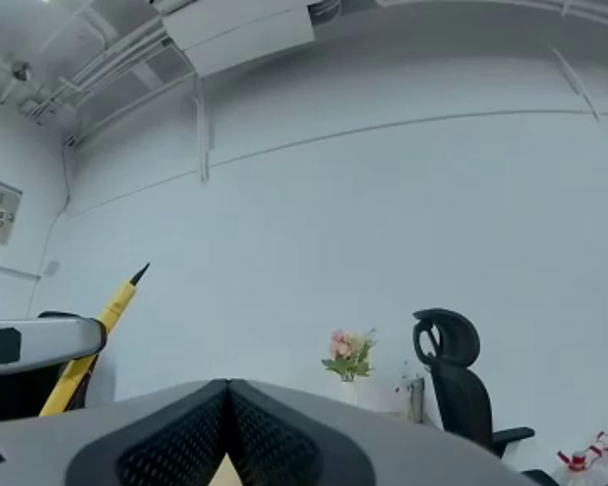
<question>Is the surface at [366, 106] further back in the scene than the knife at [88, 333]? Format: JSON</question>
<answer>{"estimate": true}</answer>
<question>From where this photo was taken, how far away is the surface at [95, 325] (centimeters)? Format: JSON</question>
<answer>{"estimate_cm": 11.9}</answer>
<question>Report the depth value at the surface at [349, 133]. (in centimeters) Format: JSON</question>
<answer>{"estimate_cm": 140.8}</answer>
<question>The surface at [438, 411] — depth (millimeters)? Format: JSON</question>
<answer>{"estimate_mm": 886}</answer>
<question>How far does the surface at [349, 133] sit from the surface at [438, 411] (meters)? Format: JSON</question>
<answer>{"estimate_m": 1.389}</answer>
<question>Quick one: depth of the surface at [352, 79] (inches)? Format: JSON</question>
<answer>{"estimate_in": 60.7}</answer>
